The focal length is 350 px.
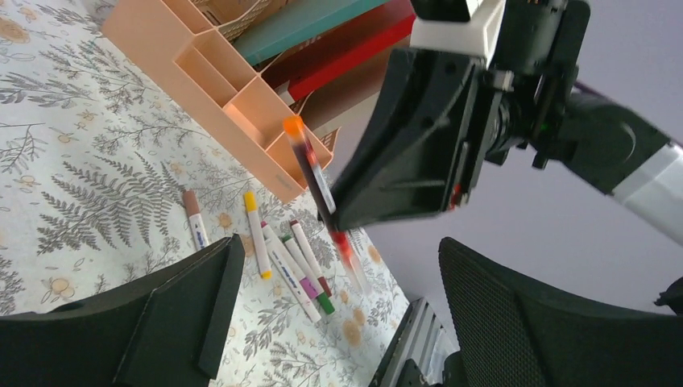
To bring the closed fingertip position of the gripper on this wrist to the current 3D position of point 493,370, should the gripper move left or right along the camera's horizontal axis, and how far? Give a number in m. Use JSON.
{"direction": "right", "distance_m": 0.043}

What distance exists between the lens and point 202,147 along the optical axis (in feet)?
1.49

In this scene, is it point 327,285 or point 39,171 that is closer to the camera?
point 39,171

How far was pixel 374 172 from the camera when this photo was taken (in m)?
0.20

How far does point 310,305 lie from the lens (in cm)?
44.3

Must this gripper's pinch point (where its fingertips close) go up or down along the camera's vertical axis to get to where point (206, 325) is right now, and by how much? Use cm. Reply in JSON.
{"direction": "down", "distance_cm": 2.2}

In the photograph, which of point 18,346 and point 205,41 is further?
point 205,41

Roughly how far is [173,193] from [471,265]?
0.35 meters

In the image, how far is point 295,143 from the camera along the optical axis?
0.16m

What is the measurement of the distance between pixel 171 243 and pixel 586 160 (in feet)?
1.22

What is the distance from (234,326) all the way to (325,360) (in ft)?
0.45

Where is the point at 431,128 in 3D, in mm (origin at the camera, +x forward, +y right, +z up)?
(199, 51, 39)

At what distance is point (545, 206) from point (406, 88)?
1.888ft

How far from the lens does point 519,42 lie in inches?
9.46

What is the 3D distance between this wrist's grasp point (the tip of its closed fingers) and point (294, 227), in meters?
0.37

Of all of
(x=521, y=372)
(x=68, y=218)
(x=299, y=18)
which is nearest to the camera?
(x=521, y=372)

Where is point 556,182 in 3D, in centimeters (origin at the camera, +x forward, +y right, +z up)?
(64.8, 40.3, 2.8)

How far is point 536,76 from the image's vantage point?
0.862 feet

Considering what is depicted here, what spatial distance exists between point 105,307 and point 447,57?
196 mm

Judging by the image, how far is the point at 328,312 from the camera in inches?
18.64

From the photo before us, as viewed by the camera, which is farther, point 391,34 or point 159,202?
point 391,34

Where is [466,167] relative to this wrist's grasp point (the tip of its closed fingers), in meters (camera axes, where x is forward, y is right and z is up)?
(0.078, 0.084, 0.038)

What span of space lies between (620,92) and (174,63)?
66.9 cm

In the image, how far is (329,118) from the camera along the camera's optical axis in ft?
1.78

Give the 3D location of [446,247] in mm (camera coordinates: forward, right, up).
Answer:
(136, 41, -20)

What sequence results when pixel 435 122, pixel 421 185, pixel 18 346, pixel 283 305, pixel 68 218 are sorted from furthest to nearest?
pixel 283 305 → pixel 68 218 → pixel 421 185 → pixel 435 122 → pixel 18 346

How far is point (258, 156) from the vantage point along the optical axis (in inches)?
19.40
